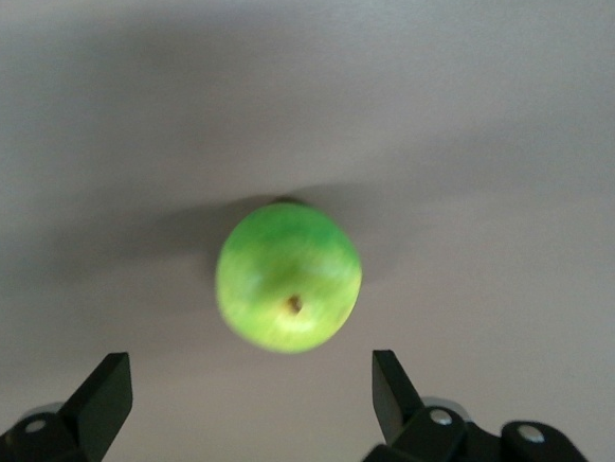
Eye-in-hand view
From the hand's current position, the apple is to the right.
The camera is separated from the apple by 21 cm.
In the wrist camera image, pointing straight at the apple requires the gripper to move up.
